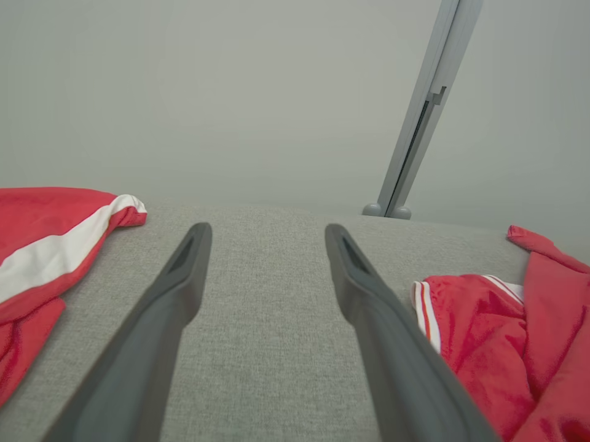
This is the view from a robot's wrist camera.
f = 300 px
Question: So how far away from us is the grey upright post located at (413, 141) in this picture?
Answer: 64.6 centimeters

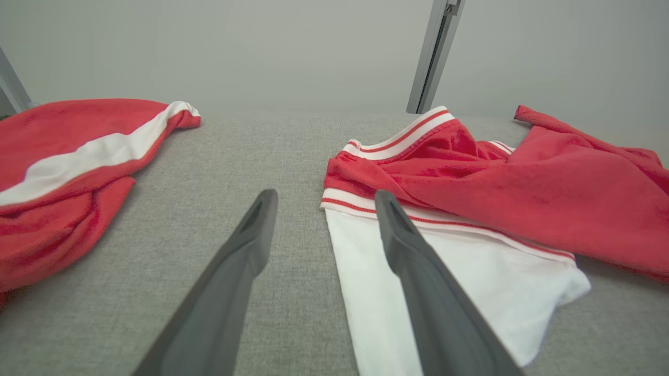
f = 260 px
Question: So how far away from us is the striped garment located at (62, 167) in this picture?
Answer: 16.9 centimeters

